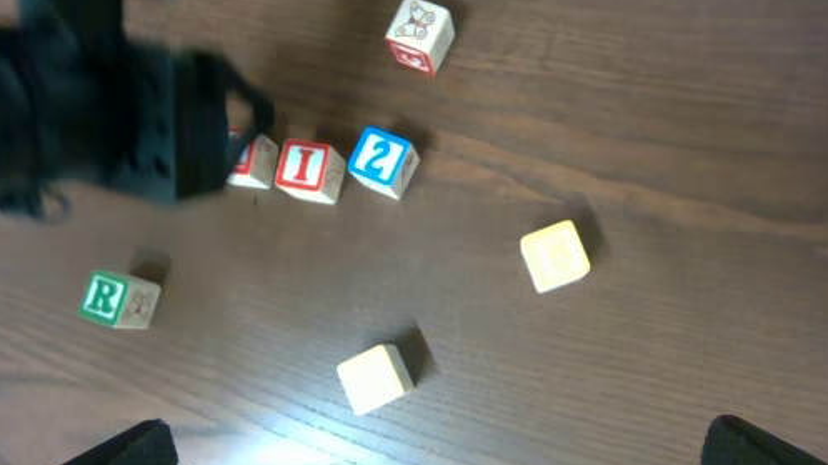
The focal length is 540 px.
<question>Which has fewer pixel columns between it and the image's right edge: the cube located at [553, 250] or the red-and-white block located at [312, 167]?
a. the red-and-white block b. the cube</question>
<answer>b.</answer>
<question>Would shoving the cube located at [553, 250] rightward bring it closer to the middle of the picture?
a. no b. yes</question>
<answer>a.</answer>
